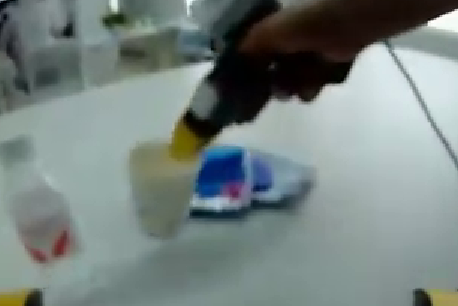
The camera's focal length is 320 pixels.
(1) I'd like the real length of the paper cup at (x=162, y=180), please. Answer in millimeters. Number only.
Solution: 89
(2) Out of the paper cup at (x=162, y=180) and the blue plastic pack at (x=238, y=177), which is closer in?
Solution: paper cup
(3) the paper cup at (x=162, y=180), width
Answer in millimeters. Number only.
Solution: 61
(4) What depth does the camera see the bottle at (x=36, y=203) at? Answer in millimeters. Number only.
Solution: 226
